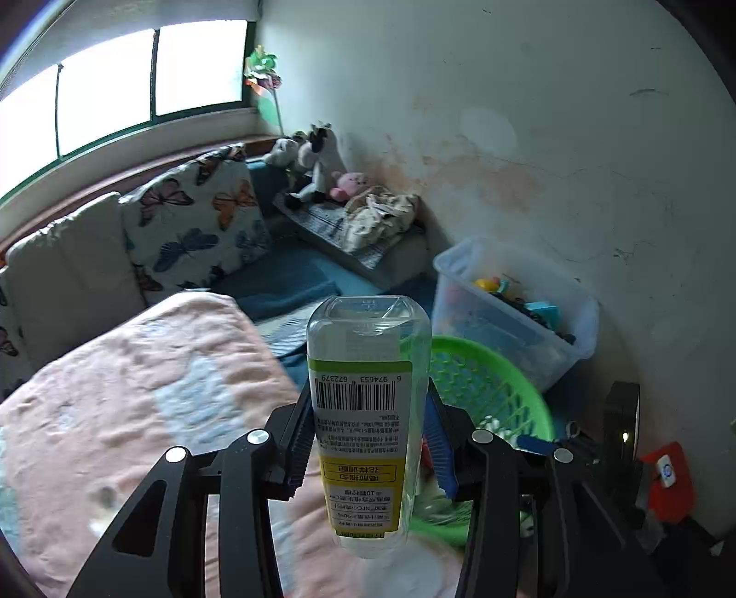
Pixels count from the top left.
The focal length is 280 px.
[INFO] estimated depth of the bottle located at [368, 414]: 0.095 m
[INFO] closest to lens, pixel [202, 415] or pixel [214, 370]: pixel [202, 415]
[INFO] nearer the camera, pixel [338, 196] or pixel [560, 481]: pixel [560, 481]
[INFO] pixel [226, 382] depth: 0.309 m
